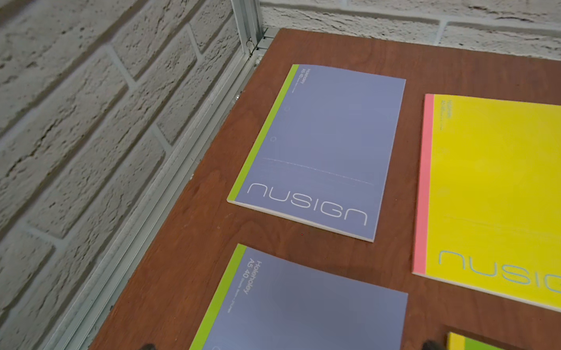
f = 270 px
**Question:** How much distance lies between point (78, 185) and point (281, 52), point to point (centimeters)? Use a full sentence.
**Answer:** The actual distance between point (78, 185) and point (281, 52) is close to 30.3 centimetres.

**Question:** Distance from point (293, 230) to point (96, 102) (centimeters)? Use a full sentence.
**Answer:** The distance of point (96, 102) from point (293, 230) is about 22.3 centimetres.

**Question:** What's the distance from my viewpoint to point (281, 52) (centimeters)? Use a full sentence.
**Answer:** The distance from the camera to point (281, 52) comes out to 41.1 centimetres.

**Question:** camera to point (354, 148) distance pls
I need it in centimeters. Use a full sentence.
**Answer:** The distance between the lens and point (354, 148) is 29.4 centimetres.

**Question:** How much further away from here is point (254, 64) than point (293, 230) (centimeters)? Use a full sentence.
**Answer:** From the viewpoint, point (254, 64) is farther than point (293, 230) by approximately 19.2 centimetres.

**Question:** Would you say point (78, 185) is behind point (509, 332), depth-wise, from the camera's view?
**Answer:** Yep.

